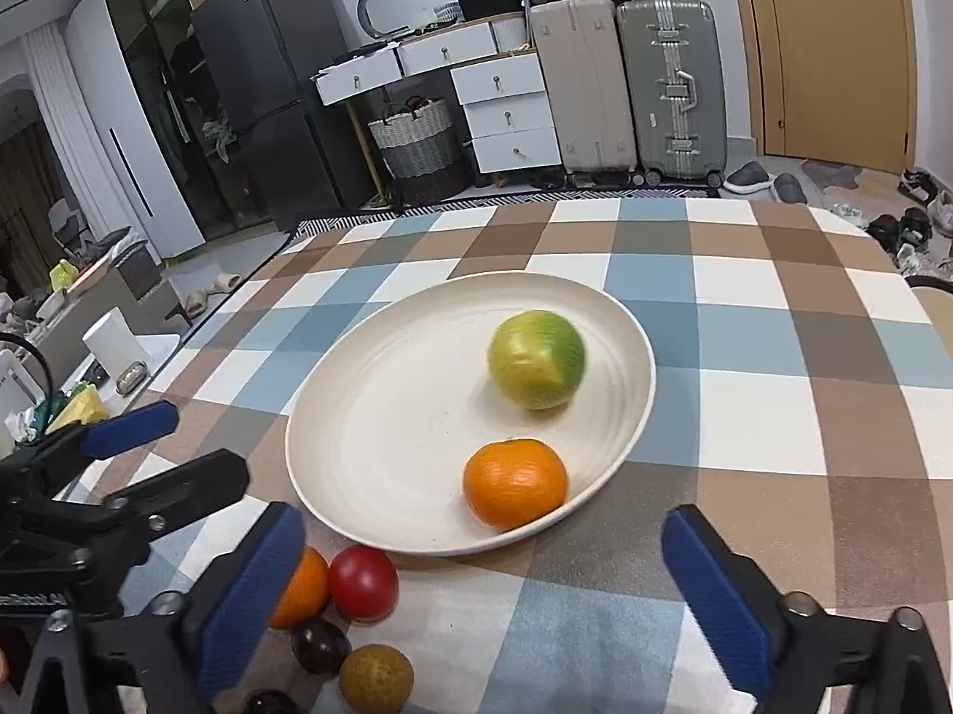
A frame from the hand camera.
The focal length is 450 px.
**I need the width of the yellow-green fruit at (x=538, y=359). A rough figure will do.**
5 centimeters

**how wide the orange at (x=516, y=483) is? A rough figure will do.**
4 centimeters

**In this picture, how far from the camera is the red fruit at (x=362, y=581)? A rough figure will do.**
16 centimeters

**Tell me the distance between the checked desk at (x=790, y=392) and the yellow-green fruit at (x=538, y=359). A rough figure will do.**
14 centimeters

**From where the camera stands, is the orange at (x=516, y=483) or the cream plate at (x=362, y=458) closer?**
The orange

